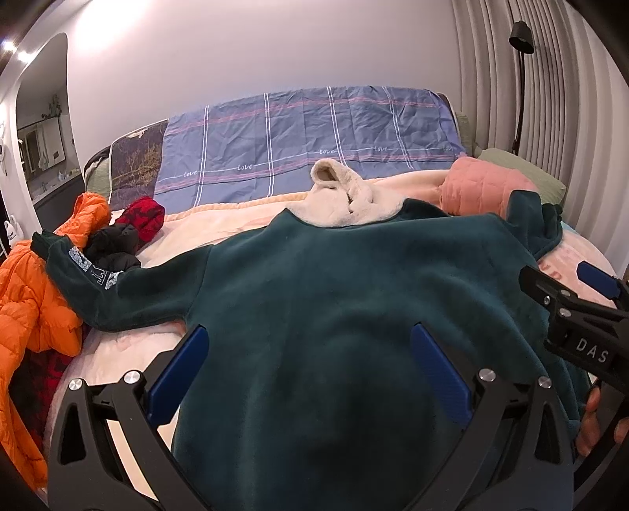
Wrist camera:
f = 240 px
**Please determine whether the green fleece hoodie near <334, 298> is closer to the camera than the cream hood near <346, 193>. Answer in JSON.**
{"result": true}

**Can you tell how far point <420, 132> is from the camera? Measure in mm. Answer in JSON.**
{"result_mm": 1008}

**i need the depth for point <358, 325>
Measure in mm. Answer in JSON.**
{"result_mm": 264}

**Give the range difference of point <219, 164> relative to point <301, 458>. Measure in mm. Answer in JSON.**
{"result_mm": 841}

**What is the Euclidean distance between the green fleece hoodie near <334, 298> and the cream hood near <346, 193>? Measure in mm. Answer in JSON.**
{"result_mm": 339}

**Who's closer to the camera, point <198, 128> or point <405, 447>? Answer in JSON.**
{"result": "point <405, 447>"}

